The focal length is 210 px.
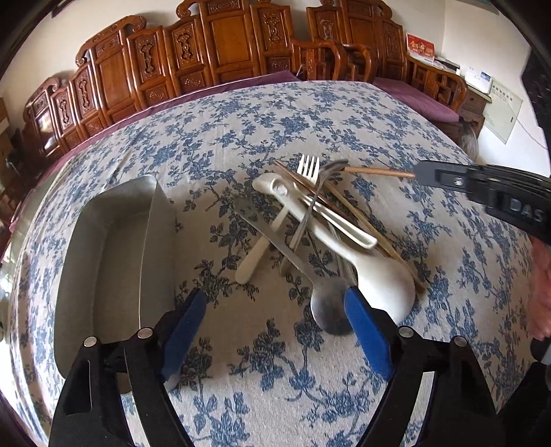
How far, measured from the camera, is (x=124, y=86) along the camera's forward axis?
747 millimetres

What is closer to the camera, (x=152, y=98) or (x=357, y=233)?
(x=357, y=233)

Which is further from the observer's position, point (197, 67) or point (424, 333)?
point (197, 67)

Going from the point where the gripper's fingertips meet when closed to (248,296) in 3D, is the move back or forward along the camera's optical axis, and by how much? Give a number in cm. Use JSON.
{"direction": "forward", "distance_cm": 4.0}

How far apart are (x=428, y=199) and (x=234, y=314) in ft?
0.85

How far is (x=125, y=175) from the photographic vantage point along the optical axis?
29.2cm

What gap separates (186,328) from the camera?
0.278 ft

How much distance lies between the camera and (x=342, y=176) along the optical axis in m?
0.24

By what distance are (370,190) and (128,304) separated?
294mm

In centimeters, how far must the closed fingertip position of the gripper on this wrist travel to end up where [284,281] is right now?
4.6

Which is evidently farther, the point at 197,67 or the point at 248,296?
the point at 197,67

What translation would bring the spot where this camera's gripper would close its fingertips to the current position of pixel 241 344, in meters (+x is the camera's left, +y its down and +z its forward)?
(0.026, 0.051, 0.017)

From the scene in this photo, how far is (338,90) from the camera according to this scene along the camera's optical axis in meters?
0.45

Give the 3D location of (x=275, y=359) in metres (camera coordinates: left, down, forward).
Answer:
(0.000, 0.094, 0.139)

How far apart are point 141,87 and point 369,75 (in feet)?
3.77

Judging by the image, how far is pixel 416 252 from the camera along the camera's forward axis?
180 mm

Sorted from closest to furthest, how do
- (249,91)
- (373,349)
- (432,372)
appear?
(373,349) < (432,372) < (249,91)

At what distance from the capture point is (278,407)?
11.7 cm

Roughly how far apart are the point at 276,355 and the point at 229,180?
0.665 feet

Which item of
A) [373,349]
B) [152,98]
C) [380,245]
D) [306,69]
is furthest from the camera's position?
[152,98]

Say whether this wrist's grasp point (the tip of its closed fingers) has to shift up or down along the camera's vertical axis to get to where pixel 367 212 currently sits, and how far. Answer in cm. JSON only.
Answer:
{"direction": "up", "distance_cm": 5.8}

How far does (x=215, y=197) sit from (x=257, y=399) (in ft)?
0.69

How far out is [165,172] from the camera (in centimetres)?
27.8

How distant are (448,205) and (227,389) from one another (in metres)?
0.32

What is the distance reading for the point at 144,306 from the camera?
11.5cm

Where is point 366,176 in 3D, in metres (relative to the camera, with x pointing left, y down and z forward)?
(-0.116, -0.074, 0.244)

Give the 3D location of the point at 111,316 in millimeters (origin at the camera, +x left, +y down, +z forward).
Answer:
(169, 85, 158)
